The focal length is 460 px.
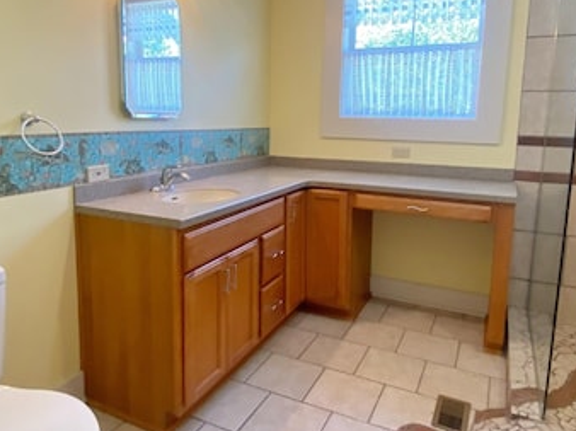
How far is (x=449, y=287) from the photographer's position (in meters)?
2.97

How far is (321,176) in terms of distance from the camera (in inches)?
113

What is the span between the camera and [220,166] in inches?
109

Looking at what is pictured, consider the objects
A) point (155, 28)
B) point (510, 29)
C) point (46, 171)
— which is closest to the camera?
point (46, 171)

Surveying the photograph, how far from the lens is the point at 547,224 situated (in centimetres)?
237

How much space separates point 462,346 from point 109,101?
216cm

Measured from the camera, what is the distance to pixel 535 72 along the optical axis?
2.53 m

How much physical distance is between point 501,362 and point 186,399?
5.20 ft

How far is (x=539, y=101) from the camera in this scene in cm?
256

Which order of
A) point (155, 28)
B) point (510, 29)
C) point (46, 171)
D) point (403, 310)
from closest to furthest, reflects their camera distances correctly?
point (46, 171)
point (155, 28)
point (510, 29)
point (403, 310)

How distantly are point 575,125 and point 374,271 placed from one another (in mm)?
1624

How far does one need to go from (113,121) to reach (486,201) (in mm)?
1839

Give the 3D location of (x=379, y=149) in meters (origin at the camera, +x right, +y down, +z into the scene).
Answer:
(0.59, -0.44, 2.98)

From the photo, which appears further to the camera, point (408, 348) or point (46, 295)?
point (408, 348)

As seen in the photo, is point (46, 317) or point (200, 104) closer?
point (46, 317)

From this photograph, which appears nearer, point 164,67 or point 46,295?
point 46,295

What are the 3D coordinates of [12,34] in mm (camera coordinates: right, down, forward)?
(-950, -627, 1541)

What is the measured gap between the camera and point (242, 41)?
2.83 m

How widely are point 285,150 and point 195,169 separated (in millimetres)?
921

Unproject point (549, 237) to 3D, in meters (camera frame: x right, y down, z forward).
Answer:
(1.28, 0.10, 2.29)

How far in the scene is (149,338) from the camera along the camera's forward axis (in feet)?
5.91

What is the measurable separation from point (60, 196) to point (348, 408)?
4.83 feet

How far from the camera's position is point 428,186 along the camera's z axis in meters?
2.52
